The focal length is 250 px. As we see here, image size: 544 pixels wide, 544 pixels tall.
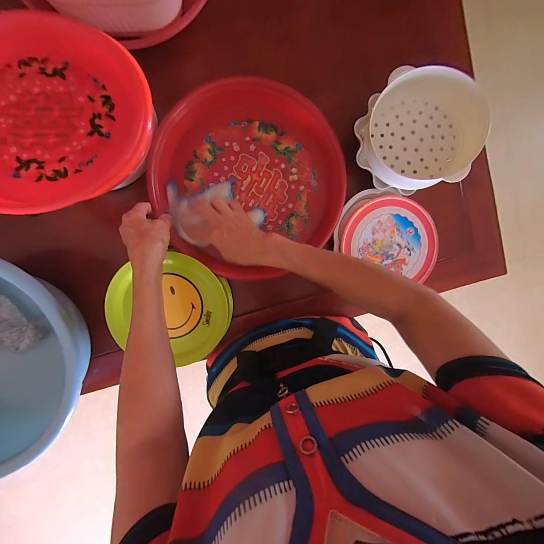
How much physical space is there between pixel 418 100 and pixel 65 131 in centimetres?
53.6

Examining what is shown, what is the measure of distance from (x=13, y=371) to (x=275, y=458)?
558 millimetres

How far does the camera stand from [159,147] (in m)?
0.394

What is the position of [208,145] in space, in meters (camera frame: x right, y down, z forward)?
(-0.109, -0.219, 0.425)

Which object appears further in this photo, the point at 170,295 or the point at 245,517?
the point at 170,295

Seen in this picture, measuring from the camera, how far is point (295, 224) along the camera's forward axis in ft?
1.461

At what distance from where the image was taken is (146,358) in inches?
11.39

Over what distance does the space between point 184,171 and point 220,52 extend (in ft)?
0.798

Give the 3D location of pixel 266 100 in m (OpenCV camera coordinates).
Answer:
(-0.010, -0.288, 0.413)

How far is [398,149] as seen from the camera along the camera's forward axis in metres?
0.420

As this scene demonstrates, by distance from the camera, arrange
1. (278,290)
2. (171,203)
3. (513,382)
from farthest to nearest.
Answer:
(278,290) > (171,203) > (513,382)

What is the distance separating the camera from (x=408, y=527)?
142 mm

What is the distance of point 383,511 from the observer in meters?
0.152

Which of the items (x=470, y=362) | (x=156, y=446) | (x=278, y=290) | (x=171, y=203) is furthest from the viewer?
(x=278, y=290)

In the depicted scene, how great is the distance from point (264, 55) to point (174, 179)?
11.79 inches

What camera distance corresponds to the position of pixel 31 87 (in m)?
0.326

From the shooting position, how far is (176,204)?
0.415 m

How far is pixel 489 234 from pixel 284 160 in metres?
0.419

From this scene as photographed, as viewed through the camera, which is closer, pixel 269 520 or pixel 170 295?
pixel 269 520

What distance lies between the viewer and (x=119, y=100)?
13.02 inches

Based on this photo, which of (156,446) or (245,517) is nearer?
(245,517)

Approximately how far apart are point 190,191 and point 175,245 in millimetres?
100

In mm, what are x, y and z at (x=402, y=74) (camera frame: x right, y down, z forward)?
(196, -297, 371)
